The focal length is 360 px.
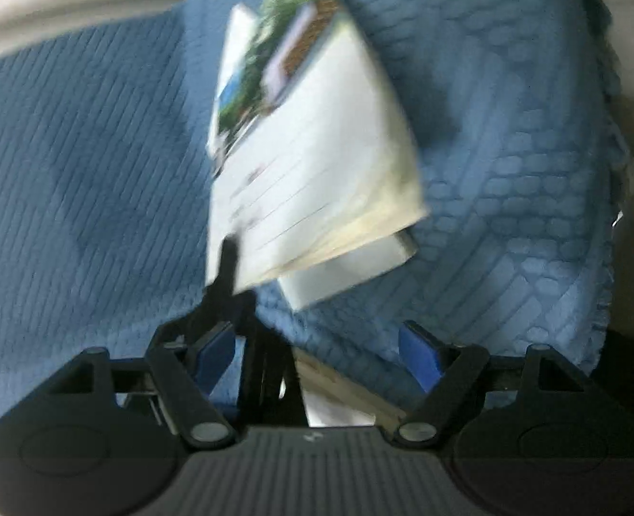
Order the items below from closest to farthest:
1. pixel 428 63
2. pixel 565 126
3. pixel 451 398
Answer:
pixel 451 398, pixel 565 126, pixel 428 63

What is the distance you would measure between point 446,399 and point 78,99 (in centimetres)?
40.6

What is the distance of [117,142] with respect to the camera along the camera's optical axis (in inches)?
12.85

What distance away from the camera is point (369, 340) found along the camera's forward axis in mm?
241

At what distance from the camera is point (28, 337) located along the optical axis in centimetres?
30.0

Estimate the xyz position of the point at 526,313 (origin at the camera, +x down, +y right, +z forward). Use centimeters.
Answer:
(2.5, 9.4, 13.9)

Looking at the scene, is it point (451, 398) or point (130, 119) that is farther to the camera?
point (130, 119)

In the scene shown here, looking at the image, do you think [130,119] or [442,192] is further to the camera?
[130,119]

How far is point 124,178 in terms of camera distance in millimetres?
345

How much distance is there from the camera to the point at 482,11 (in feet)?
0.355

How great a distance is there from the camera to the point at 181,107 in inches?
13.70

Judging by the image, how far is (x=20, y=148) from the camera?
0.259 m

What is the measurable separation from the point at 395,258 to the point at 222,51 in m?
0.232

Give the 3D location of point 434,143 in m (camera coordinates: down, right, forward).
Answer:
(-0.053, 0.054, 0.153)

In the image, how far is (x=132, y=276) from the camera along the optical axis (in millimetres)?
364

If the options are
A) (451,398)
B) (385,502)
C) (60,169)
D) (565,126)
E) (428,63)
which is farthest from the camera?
(60,169)

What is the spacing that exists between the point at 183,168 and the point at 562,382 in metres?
0.397

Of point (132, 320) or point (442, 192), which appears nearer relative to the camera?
point (442, 192)

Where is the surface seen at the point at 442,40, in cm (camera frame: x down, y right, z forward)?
(-9.5, 5.5, 12.8)

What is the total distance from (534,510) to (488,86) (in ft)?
0.471

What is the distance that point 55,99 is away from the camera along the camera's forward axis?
0.273 meters

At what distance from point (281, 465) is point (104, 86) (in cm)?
39.9

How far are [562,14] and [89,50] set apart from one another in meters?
0.413
